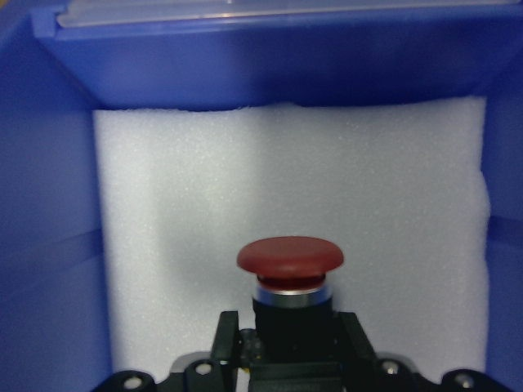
Q1. In a horizontally flipped copy of this photo, which side would the white foam at (380, 181) be on compared with the red button at (288, 263), left or right? Format: JSON
A1. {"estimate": "left"}

Q2. With only leftward moves allowed in the camera's view, which of the white foam at (380, 181) or the red button at (288, 263) should be moved to close the gap between them? Format: JSON
A2. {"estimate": "the white foam"}

Q3. Which of the red button at (288, 263) or the white foam at (380, 181) has the larger y coordinate if y increases upward in the image? Format: JSON
A3. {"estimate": "the white foam"}

